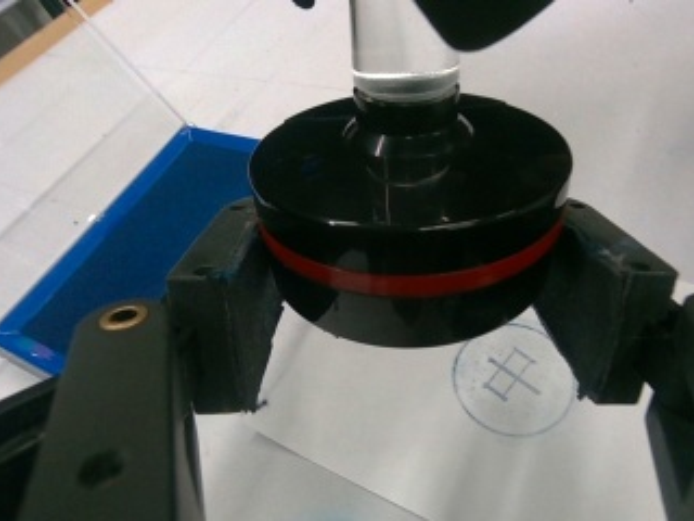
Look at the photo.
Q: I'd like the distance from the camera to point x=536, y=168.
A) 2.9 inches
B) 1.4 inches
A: A
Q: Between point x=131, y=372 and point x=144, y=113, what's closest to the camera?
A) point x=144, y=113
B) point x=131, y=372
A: B
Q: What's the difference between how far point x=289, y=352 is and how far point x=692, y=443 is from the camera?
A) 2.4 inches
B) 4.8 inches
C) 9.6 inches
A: B
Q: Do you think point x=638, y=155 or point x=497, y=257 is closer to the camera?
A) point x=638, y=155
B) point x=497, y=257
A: B
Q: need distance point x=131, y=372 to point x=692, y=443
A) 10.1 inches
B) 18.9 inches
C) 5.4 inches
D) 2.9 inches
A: D
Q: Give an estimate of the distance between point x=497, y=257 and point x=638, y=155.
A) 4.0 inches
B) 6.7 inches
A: B
